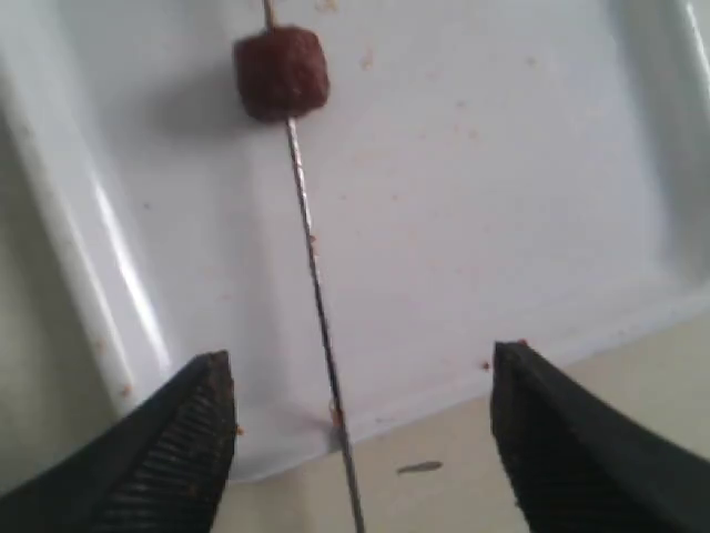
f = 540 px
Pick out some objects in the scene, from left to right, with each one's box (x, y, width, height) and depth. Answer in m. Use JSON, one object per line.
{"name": "white tray", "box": [0, 0, 710, 480], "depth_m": 0.165}
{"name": "dark red food cube", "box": [233, 27, 96, 95], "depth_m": 0.137}

